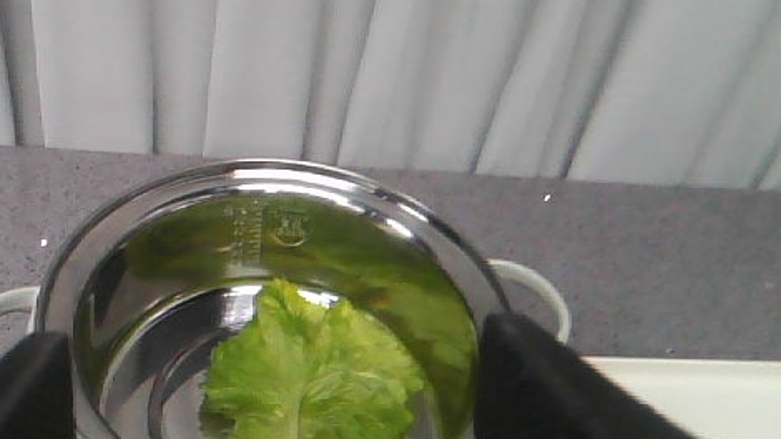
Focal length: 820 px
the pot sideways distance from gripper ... Left 0.060 m.
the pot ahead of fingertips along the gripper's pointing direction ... 0.324 m.
